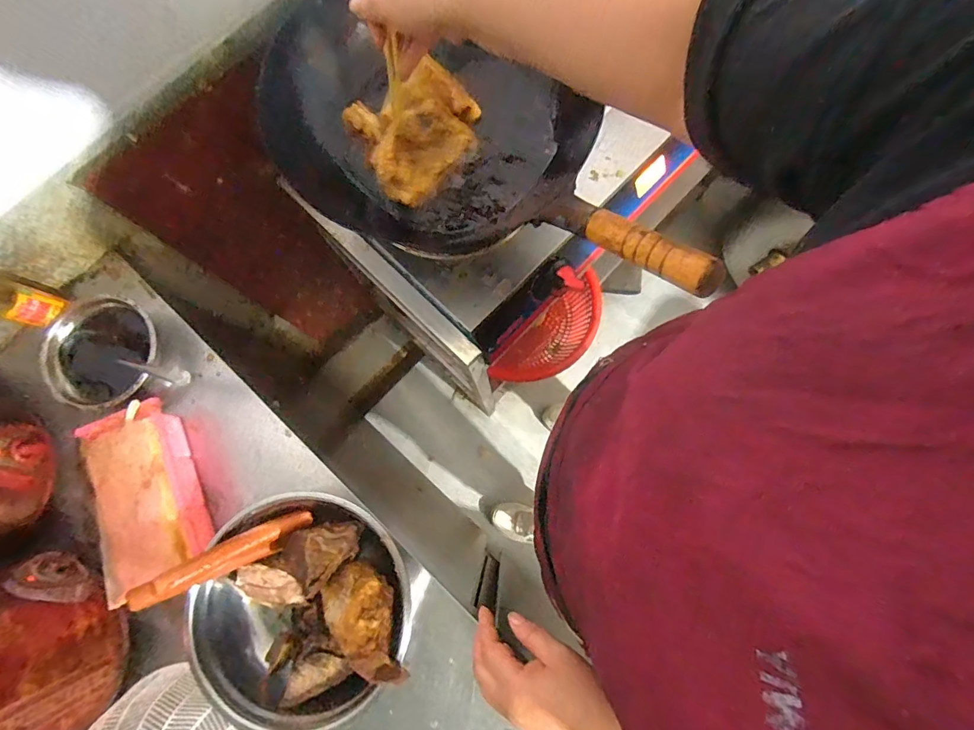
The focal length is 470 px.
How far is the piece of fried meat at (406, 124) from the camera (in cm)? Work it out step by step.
Opposite edges: (374, 174), (477, 103)
Real size ≈ 15.0 cm
Size in the image = √((477 − 374)² + (174 − 103)²) = 125 px
Distance = focal length × real size ÷ size in the image = 470 × 15.0 ÷ 125 = 56.4 cm
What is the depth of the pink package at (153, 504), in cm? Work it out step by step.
Opposite edges: (131, 402), (165, 573)
Real size ≈ 21.2 cm
Size in the image = √((165 − 131)² + (573 − 402)²) = 174 px
Distance = focal length × real size ÷ size in the image = 470 × 21.2 ÷ 174 = 57.3 cm
